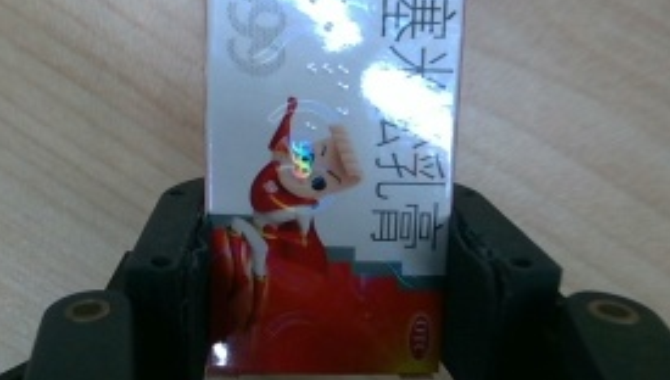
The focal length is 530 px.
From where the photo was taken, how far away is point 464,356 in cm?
8.4

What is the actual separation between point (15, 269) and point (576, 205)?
118mm

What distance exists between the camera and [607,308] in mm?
75

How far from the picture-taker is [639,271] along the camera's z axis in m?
0.12

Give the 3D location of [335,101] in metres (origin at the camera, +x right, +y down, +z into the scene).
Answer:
(0.000, -0.013, 0.081)

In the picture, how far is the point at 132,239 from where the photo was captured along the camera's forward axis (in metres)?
0.11

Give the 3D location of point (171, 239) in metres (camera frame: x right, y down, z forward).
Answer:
(-0.024, 0.007, 0.076)

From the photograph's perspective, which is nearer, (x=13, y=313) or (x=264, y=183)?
(x=264, y=183)

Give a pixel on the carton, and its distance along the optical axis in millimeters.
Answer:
(332,76), 80 millimeters

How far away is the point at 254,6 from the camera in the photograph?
0.08 metres

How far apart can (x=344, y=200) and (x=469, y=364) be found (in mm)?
31

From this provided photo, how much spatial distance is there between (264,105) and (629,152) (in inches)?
3.14

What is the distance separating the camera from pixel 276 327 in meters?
0.08

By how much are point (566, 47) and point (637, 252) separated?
0.05 metres

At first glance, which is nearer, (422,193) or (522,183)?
(422,193)

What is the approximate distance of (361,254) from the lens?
0.277 feet

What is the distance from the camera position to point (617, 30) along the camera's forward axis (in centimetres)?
11.2
